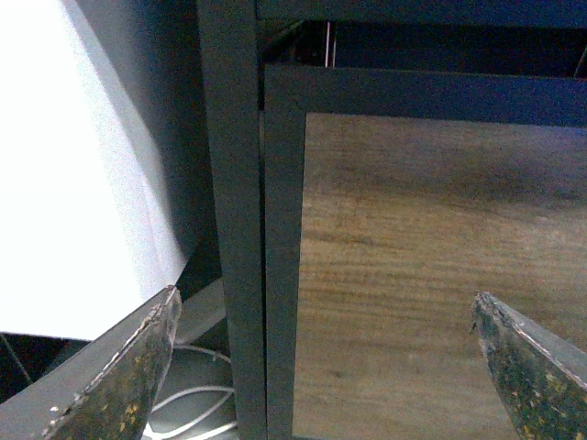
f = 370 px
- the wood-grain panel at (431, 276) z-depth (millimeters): 285
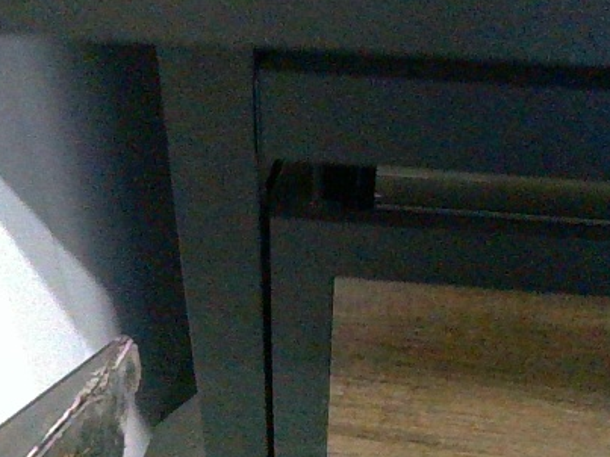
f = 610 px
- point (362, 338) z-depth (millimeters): 271
